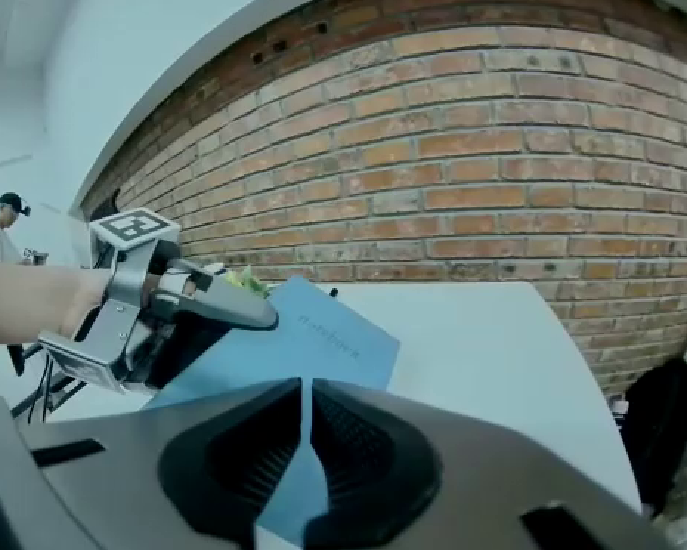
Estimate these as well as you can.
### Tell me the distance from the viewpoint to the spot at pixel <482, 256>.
The camera is 51.2 cm from the spot at pixel <482, 256>.

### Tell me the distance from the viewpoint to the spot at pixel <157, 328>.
The camera is 14.9 cm from the spot at pixel <157, 328>.

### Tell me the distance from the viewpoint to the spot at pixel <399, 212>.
The camera is 53.1 cm from the spot at pixel <399, 212>.

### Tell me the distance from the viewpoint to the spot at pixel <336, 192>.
The camera is 55.7 cm from the spot at pixel <336, 192>.

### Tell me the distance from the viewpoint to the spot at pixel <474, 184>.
The camera is 45.2 cm from the spot at pixel <474, 184>.

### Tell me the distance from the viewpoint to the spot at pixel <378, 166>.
The camera is 49.9 cm from the spot at pixel <378, 166>.

